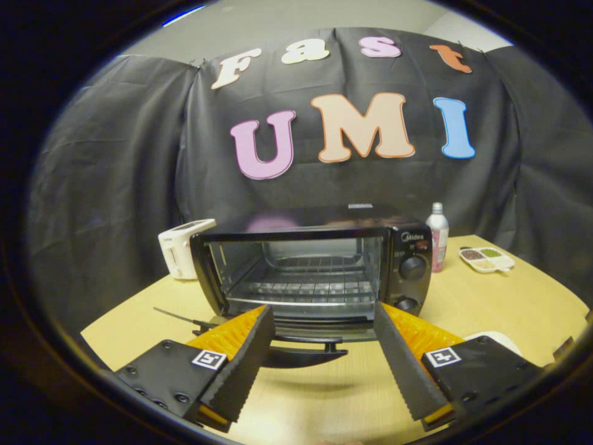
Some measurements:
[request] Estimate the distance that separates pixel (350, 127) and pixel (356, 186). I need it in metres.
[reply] Around 0.246 m.
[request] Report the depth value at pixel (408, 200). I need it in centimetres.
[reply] Around 63.5 cm.
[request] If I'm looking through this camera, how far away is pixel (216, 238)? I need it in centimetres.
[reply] Around 26.9 cm.
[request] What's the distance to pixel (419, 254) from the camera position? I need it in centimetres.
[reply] Around 20.9 cm.
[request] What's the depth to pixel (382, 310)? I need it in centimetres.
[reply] Around 11.8 cm.
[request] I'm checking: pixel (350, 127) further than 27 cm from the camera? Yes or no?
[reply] Yes.
